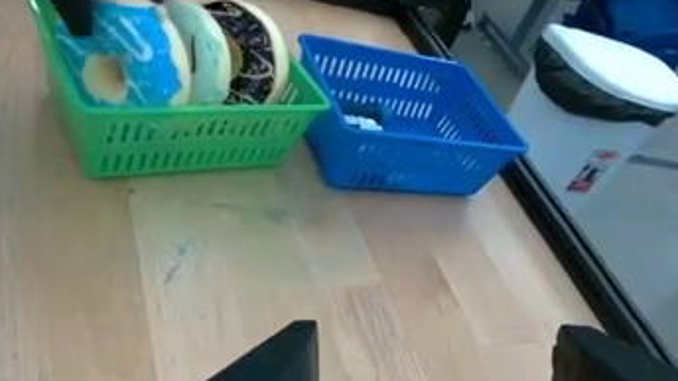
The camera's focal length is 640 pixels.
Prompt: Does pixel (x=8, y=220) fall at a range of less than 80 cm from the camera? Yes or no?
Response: Yes

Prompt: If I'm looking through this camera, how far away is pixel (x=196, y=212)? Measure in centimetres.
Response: Around 37.3 cm

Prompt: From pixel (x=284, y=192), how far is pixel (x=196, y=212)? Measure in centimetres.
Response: Around 6.5 cm

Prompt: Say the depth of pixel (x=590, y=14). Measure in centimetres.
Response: Around 304.1 cm

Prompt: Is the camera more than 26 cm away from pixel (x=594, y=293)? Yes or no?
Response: Yes

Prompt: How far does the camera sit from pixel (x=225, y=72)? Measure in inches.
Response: Around 15.4 in

